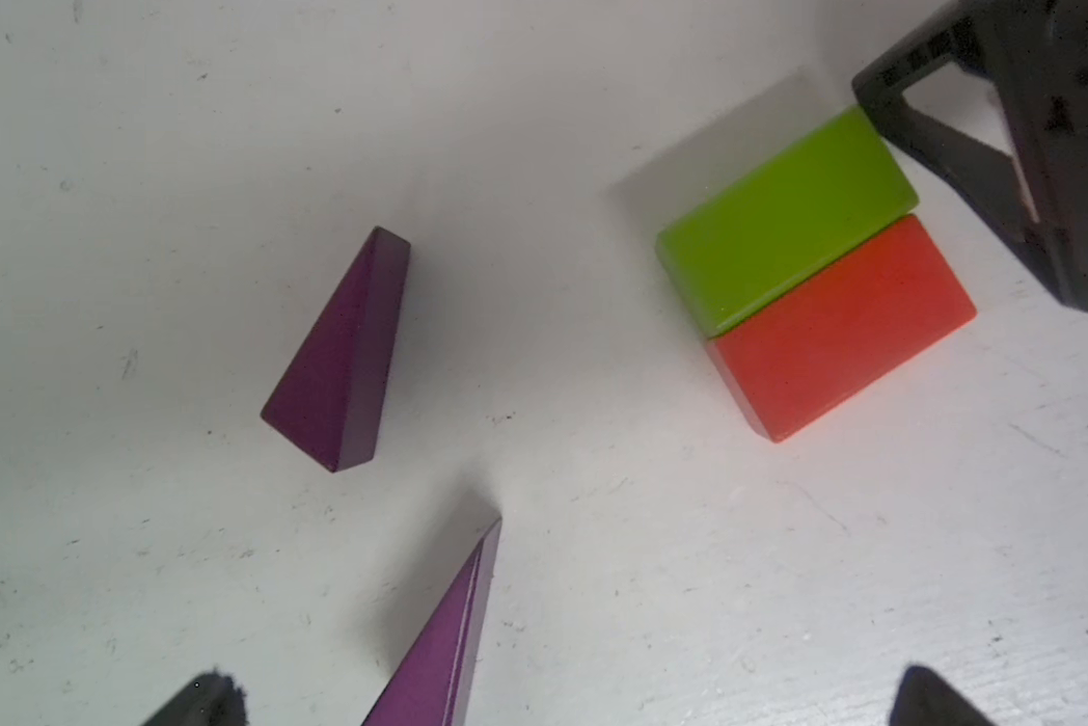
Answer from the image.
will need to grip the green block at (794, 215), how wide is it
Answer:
1.1 inches.
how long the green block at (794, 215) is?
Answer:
2.4 inches.
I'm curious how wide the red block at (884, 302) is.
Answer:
1.1 inches.
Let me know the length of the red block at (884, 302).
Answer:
2.4 inches.
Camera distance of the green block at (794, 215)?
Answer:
7.0 inches.
